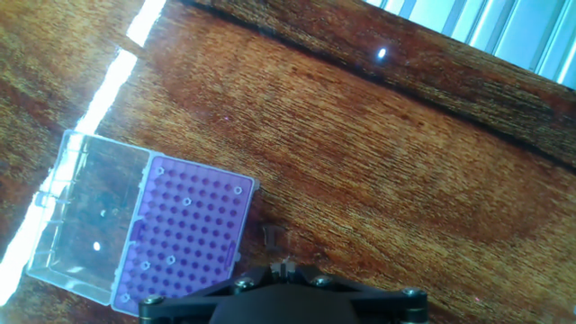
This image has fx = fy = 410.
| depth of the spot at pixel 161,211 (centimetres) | 30.9 |
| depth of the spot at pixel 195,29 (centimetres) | 36.5 |
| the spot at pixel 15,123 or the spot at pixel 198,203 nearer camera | spot at pixel 198,203 |
